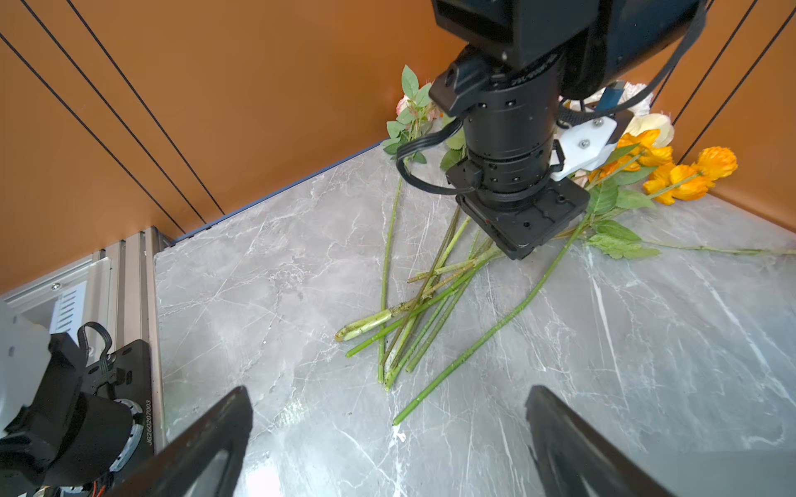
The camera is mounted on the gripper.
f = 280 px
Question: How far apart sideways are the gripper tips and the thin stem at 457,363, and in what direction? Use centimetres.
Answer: 7.4 cm right

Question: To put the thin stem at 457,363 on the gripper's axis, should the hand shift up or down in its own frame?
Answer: down

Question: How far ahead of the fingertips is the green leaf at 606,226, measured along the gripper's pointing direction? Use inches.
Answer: 9.8 in

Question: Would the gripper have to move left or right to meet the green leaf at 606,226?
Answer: right

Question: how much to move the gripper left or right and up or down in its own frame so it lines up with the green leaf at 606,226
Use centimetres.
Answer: 27.3 cm right, 5.4 cm down

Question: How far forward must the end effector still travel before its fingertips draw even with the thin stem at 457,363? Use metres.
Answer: 0.140 m

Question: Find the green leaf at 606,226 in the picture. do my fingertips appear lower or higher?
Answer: lower

